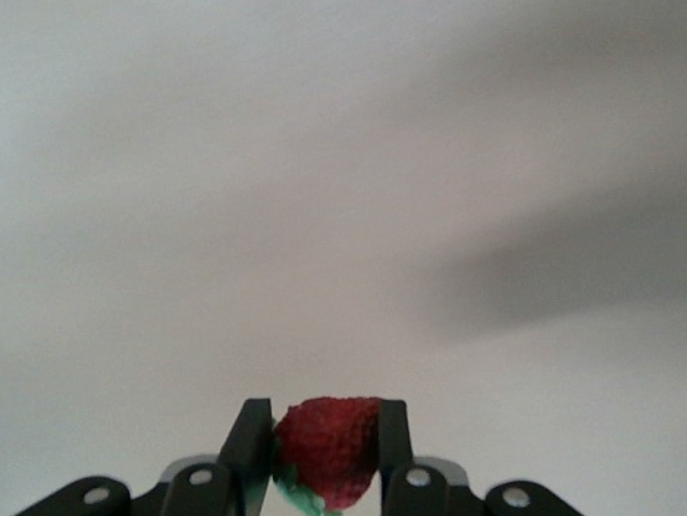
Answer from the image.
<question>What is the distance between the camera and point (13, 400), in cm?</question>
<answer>37.2 cm</answer>
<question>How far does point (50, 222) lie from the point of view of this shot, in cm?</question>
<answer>29.2 cm</answer>
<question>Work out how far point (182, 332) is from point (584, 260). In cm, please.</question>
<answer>20.1 cm</answer>
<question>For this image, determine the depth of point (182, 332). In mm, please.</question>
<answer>303 mm</answer>
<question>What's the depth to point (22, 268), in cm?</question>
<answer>31.3 cm</answer>
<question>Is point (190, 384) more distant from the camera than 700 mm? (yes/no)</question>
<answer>No</answer>
